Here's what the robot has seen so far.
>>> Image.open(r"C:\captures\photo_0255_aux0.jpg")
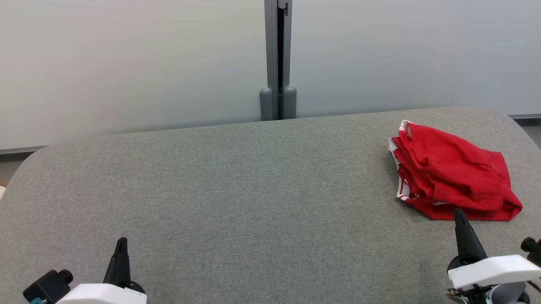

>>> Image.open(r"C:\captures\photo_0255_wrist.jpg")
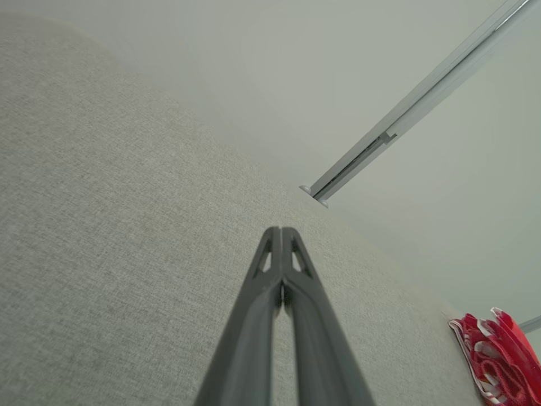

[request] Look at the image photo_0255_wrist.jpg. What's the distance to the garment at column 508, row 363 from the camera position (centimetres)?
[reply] 35.4 cm
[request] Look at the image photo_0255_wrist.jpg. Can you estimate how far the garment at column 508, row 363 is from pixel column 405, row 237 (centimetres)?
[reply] 52.9 cm
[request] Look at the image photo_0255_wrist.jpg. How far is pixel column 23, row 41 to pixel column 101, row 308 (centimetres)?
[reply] 29.3 cm
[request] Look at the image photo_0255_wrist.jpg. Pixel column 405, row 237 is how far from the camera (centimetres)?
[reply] 86.0 cm
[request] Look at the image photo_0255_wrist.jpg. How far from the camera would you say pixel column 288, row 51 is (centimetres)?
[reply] 62.7 cm
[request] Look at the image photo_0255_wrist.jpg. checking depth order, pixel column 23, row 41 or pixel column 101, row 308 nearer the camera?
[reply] Pixel column 101, row 308
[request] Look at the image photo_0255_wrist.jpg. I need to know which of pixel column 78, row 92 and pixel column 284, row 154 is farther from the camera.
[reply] Pixel column 284, row 154
